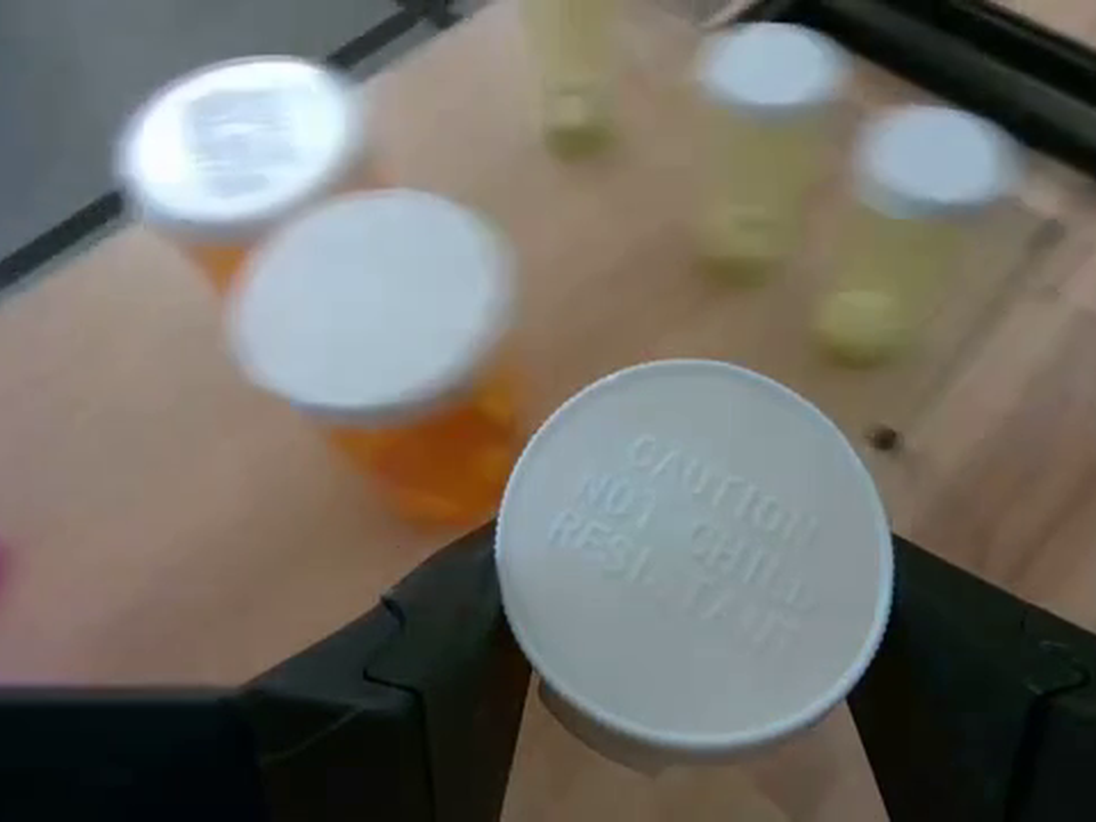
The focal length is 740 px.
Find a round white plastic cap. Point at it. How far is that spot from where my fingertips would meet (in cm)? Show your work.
Where the fingertips would meet: pixel (693, 547), depth ≈ 11.0 cm
Round white plastic cap: pixel (240, 144), depth ≈ 13.7 cm
Forward = object depth − fingertip depth = 13.7 − 11.0 = 2.7 cm
Right of the fingertips ≈ -8.2 cm
Down from the fingertips ≈ -7.0 cm
Straight-line distance = √(forward² + right² + down²) = √(2.7² + (-8.2)² + (-7.0)²) = 11.1 cm
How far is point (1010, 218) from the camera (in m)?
0.404
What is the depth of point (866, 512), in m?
0.084
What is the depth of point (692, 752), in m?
0.075
